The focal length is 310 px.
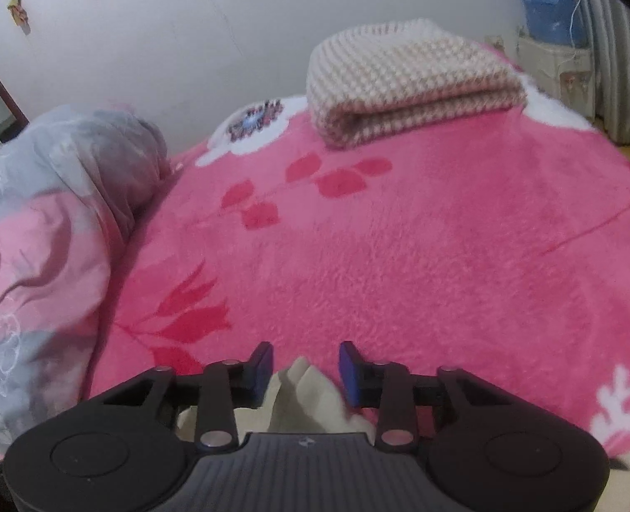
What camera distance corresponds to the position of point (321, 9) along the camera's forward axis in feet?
2.811

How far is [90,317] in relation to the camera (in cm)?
27.2

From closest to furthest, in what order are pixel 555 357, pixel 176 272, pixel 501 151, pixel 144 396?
pixel 144 396 → pixel 555 357 → pixel 501 151 → pixel 176 272

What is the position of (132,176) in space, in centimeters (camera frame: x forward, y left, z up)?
(39.2, 26.7, 12.2)

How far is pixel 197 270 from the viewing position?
11.45 inches

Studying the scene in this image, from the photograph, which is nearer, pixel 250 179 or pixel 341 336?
pixel 341 336

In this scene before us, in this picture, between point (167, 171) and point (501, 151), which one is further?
point (167, 171)

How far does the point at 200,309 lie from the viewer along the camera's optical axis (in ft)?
0.826

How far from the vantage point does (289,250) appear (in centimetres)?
25.2

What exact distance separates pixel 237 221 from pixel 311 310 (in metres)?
0.156

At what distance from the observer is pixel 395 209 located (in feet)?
0.751

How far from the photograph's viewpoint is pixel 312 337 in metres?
0.189

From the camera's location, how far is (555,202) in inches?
6.54

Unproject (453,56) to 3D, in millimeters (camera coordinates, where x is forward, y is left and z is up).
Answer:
(260, -150, 217)

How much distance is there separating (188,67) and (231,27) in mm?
238

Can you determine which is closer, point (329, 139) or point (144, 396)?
point (144, 396)

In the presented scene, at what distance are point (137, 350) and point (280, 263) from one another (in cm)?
16.3

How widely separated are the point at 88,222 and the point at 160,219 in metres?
0.118

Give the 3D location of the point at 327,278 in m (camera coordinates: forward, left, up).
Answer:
(0.216, -0.009, -0.016)

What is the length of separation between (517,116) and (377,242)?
0.681 ft

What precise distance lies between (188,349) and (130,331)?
0.101 metres

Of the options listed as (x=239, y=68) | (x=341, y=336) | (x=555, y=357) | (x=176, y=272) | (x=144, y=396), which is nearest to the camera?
(x=144, y=396)

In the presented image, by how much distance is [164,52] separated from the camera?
94.0cm
